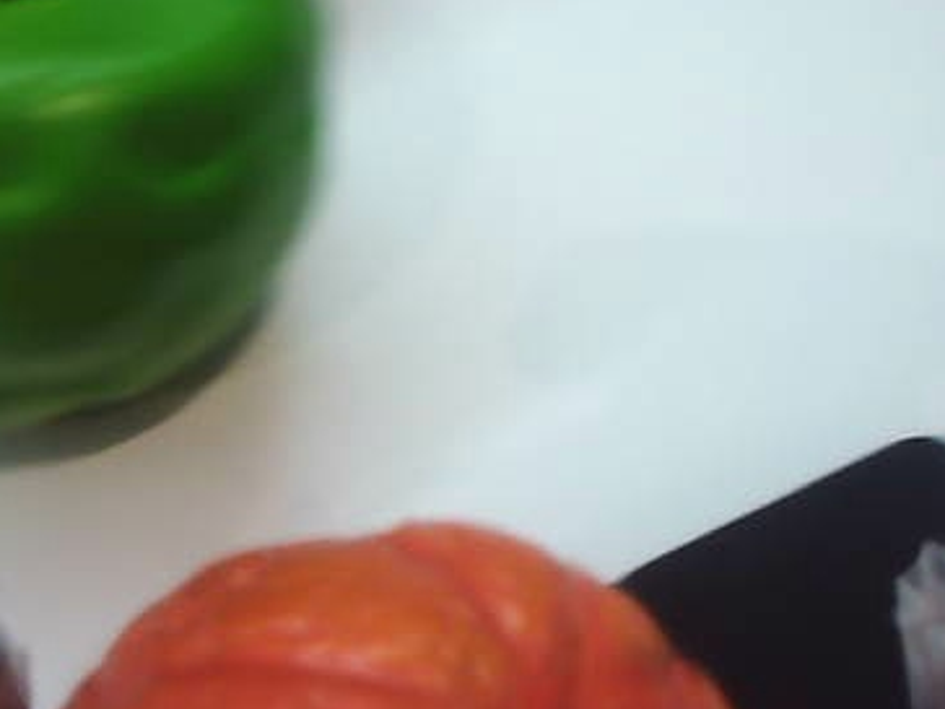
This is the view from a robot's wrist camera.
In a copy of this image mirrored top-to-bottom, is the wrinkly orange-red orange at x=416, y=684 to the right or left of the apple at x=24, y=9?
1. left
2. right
2
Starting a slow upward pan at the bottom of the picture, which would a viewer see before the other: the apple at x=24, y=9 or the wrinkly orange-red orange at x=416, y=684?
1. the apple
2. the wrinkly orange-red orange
2
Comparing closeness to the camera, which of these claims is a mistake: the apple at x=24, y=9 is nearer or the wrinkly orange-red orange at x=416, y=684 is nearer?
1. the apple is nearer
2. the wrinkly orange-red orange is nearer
1
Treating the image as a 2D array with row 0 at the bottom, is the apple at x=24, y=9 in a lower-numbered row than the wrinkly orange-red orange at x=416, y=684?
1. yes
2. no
2
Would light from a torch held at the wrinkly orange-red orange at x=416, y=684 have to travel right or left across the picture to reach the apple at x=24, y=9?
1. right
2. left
2
